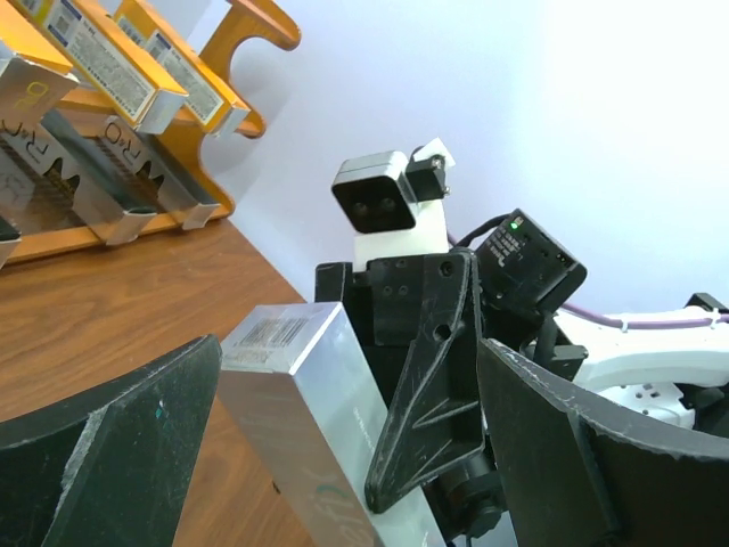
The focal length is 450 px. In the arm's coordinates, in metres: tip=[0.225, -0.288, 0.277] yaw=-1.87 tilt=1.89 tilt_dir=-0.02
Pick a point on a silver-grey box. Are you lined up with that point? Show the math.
Silver-grey box: at (297, 388)
Where the gripper would land, going straight down: (330, 367)
Offset right in the picture ≈ -0.007 m
Offset up in the picture ≈ -0.014 m
Picture right, in the arm's axes = (cos(yaw), sin(yaw)) = (cos(-1.87), sin(-1.87)) = (-0.295, -0.956)
Picture up, in the arm's axes = (-sin(yaw), cos(yaw)) = (0.956, -0.295)
Move = offset right · picture right + offset up · picture up = -0.007 · (-0.295, -0.956) + (-0.014) · (0.956, -0.295) = (-0.011, 0.011) m
Target = tip + move = (0.225, -0.288) + (-0.011, 0.011) = (0.214, -0.277) m
Length of the move = √((-0.011)² + 0.011²) = 0.016 m
Lined up (within 0.02 m)? 0.016 < 0.02, so yes
